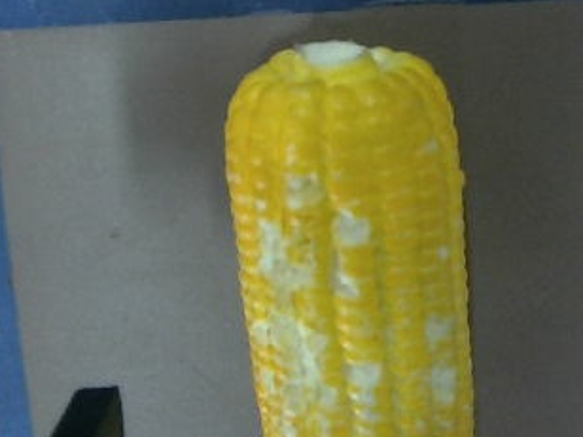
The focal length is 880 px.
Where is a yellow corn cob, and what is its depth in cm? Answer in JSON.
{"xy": [341, 142], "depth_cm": 16.7}
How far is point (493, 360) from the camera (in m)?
0.232
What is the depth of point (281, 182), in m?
0.169
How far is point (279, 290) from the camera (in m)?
0.175
